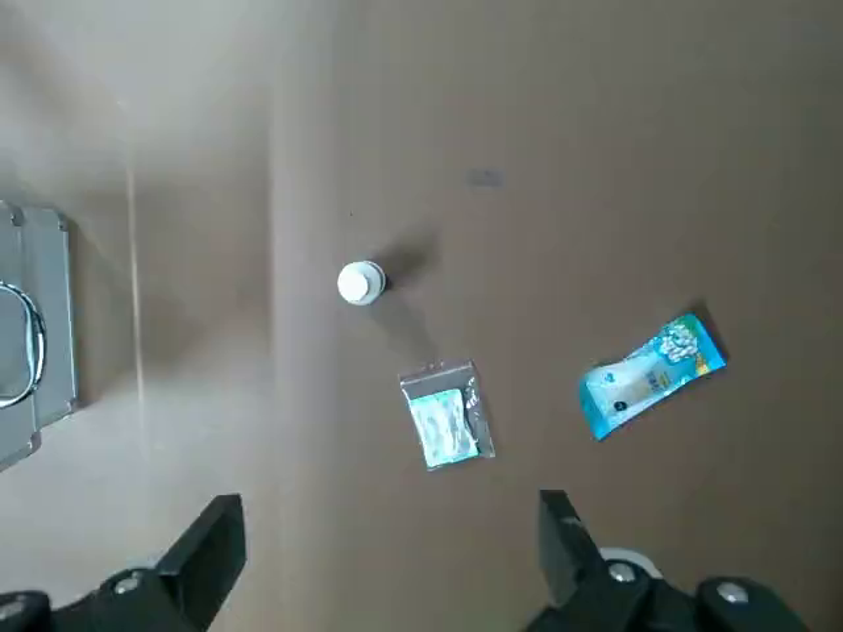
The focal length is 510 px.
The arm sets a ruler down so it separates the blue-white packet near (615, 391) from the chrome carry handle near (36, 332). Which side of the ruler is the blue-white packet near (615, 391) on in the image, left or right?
right

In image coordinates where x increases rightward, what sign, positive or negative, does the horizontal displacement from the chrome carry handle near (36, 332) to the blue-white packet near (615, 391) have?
positive

